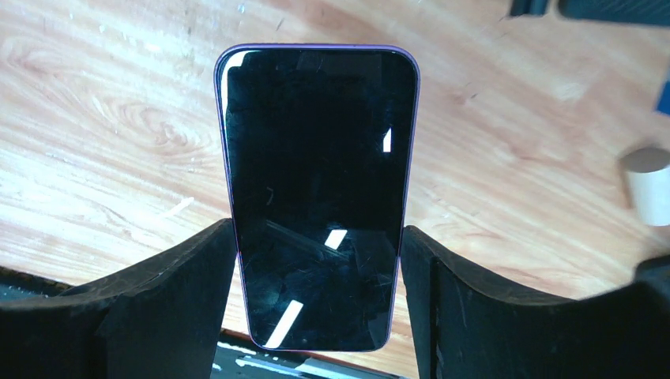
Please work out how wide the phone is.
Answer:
6.7 centimeters.
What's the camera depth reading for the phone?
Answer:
12.7 centimeters.
